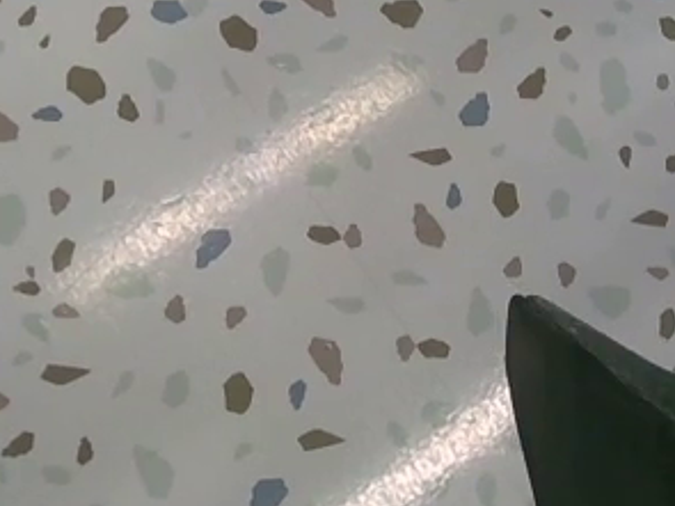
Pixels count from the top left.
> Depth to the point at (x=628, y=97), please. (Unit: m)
0.423 meters
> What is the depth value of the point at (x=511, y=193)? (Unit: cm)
40.4 centimeters
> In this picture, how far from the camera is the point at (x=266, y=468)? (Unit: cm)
36.4 centimeters
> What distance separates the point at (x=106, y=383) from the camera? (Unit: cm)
35.7 centimeters
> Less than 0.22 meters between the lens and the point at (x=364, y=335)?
no
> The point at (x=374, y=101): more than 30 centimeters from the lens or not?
yes
